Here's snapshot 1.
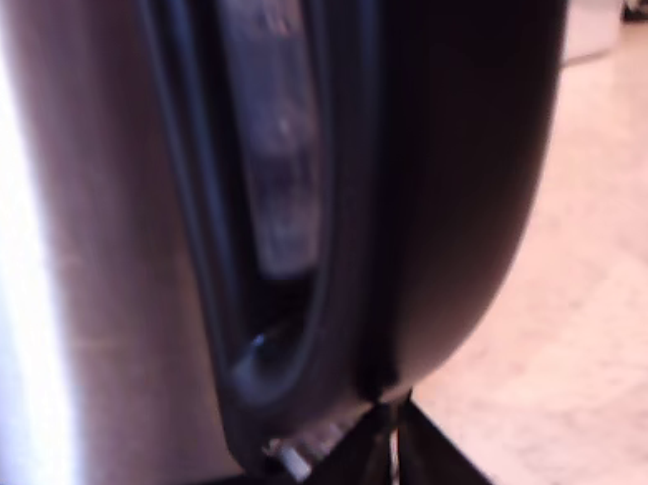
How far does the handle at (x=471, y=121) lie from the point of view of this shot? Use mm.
79

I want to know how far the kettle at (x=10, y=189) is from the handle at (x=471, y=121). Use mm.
99

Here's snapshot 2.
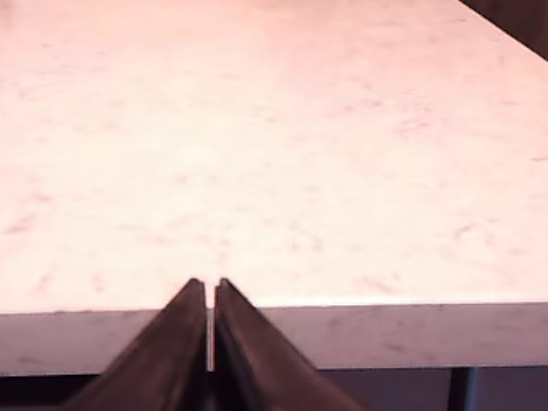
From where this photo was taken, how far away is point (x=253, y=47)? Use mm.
382

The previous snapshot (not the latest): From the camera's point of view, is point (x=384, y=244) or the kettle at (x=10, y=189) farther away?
kettle at (x=10, y=189)

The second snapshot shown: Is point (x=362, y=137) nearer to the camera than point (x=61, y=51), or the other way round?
point (x=362, y=137)

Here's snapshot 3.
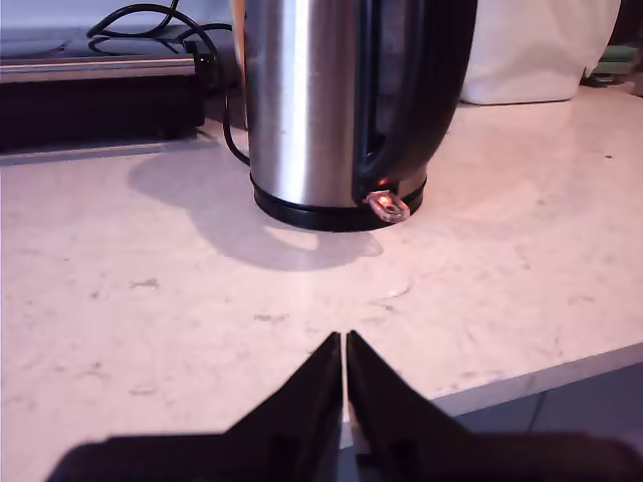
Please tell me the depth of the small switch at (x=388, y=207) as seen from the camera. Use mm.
316

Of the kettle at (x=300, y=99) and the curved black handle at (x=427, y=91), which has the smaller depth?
curved black handle

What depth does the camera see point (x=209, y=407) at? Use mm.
205

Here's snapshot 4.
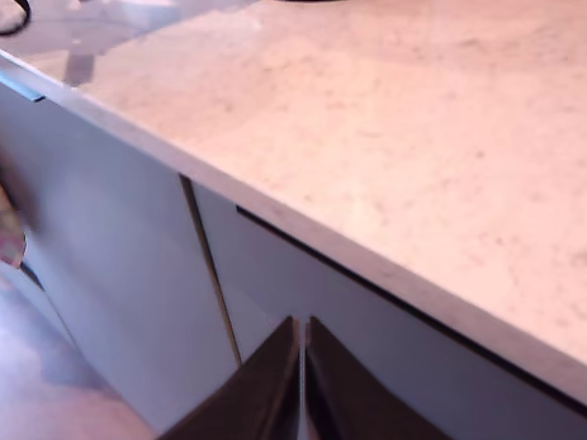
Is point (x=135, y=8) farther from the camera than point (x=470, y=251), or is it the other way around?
point (x=135, y=8)

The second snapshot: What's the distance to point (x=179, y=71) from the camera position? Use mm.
339

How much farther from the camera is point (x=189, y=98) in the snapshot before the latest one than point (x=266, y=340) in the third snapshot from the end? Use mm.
388

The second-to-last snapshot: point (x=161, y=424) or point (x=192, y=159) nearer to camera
point (x=161, y=424)

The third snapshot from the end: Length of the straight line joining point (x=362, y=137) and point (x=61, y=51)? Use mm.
172

